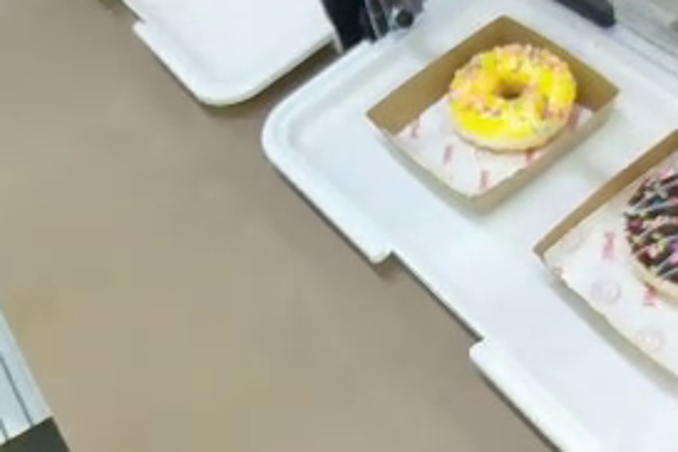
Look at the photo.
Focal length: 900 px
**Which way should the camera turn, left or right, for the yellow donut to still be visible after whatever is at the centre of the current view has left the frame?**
Right.

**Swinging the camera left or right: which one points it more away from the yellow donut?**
Left.

